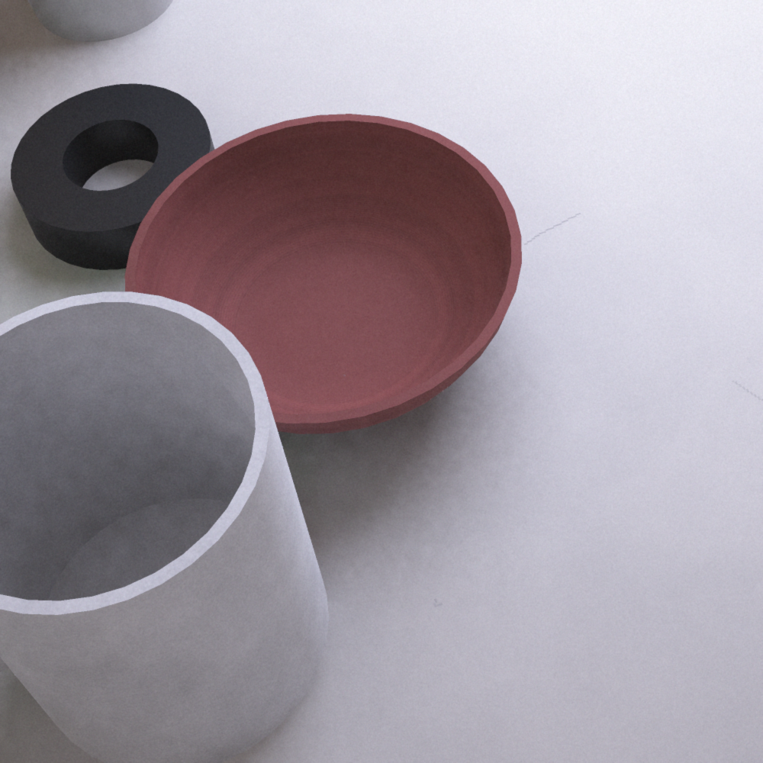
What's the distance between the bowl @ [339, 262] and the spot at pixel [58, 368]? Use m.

0.126 m.

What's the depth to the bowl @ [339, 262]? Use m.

0.427 m.

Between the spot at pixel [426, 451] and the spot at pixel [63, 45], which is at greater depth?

The spot at pixel [63, 45].

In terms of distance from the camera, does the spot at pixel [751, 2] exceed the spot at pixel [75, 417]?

Yes.

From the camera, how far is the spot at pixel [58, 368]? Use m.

0.324 m.

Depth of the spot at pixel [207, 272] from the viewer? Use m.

0.419 m.

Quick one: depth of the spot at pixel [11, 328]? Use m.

0.307 m.

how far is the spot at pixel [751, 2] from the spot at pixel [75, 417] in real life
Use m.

0.290 m.

